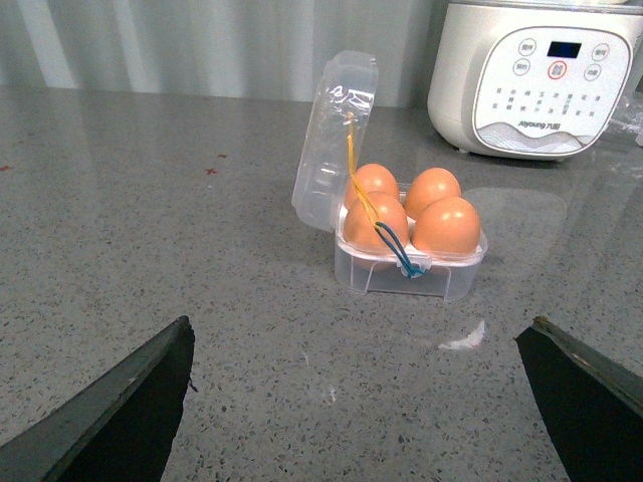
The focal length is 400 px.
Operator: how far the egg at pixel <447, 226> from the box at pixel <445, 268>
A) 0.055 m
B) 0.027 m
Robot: B
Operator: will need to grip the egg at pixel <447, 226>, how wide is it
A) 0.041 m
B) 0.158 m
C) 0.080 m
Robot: A
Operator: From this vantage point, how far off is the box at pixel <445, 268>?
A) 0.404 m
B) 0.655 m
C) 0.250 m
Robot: C
